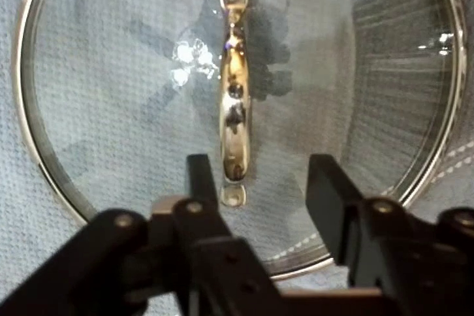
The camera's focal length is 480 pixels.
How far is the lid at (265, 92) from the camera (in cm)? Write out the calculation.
Actual size: about 24.8 cm
Edge pixels: (17, 92), (459, 92)
Size in the image = 459 - 17 = 442 px
Depth = focal length * actual size / size in the image = 480 * 24.8 / 442 = 26.9 cm
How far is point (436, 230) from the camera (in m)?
0.12
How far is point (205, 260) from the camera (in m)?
0.10
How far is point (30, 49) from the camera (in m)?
0.28
